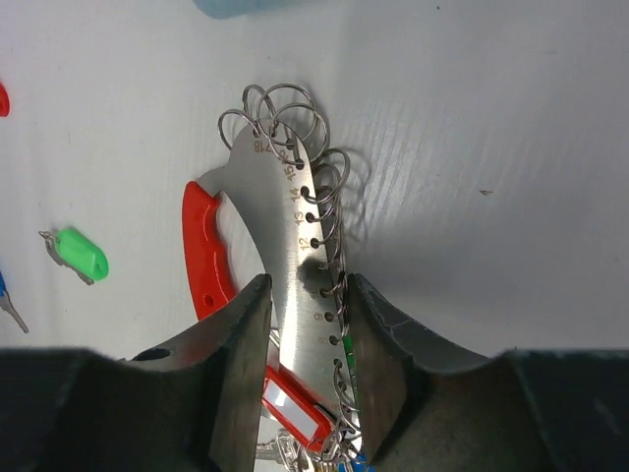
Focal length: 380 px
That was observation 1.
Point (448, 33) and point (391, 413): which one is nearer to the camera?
point (391, 413)
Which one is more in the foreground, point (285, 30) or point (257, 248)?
point (285, 30)
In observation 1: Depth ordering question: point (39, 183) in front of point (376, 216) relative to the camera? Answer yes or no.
no
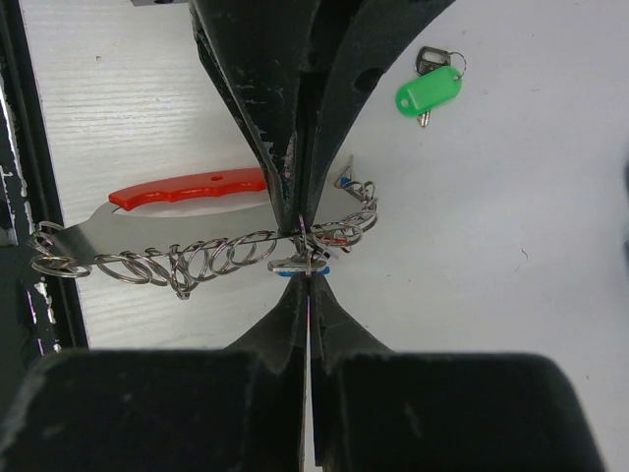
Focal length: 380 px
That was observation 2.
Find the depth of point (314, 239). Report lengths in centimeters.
~15.8 cm
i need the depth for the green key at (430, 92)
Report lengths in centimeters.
~25.1 cm
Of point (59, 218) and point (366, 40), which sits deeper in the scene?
point (59, 218)
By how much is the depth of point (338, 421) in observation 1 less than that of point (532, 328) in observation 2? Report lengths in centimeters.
13.5 cm
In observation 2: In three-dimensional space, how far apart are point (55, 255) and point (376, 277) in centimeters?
~18.4 cm
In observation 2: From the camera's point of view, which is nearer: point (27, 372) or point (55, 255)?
point (55, 255)
